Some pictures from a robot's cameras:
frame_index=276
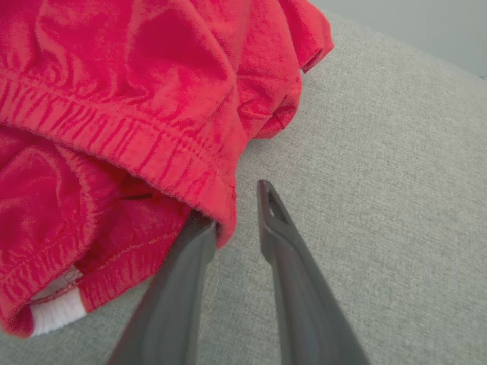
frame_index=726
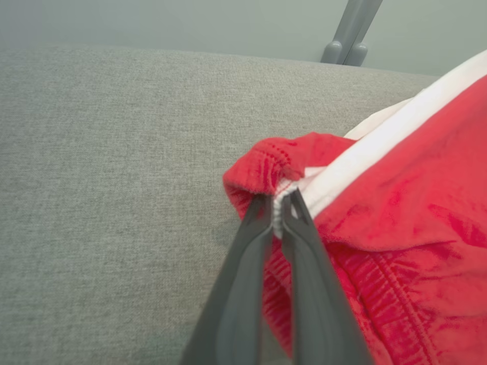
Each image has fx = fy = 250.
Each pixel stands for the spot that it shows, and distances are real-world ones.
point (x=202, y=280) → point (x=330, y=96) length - 19.7 cm
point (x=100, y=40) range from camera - 50.6 cm
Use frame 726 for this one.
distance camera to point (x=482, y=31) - 52.1 cm
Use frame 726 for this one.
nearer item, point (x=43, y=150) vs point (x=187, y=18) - point (x=43, y=150)
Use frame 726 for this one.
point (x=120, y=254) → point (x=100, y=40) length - 54.0 cm
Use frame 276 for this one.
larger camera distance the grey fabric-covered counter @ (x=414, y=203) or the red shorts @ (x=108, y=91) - the grey fabric-covered counter
